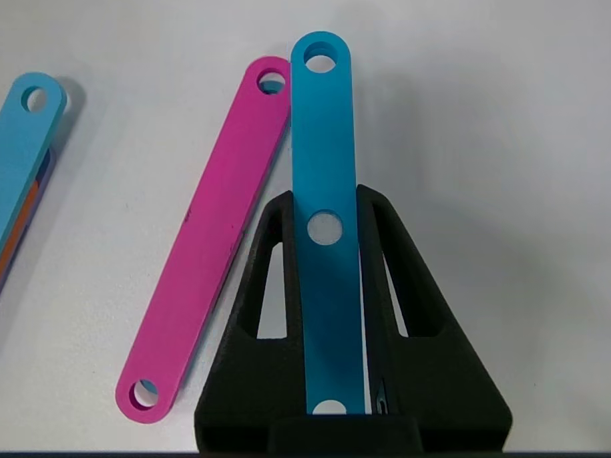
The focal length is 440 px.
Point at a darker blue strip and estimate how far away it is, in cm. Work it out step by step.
Pixel: (325, 178)
Edges: (316, 31), (336, 399)
Size in pixels = √((336 - 316)² + (399 - 31)²) = 369 px
Real size ≈ 10.6 cm
Distance = focal length · real size / size in pixels = 440 · 10.6 / 369 = 12.6 cm
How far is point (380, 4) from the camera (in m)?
0.160
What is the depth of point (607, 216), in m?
0.146
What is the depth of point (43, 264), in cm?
15.8
